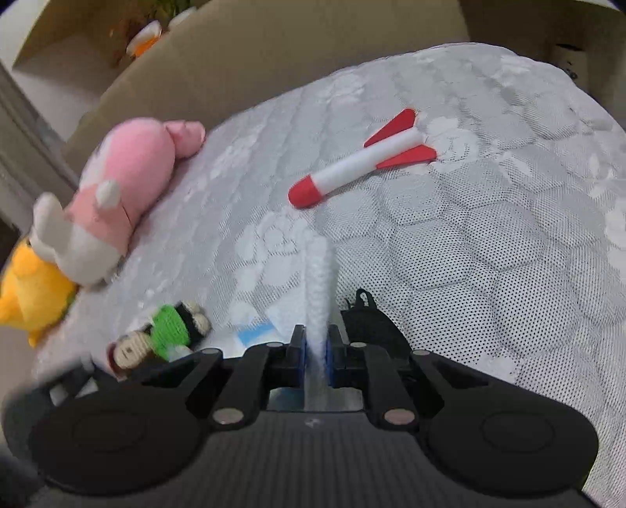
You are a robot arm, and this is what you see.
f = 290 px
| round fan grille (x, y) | Not in view |
| camera depth of the point at (466, 354) | 18.3 cm |
| can see the white quilted cover | Yes |
| measured depth of the point at (182, 196) | 54.2 cm |
| pixel of the pink plush | (129, 176) |
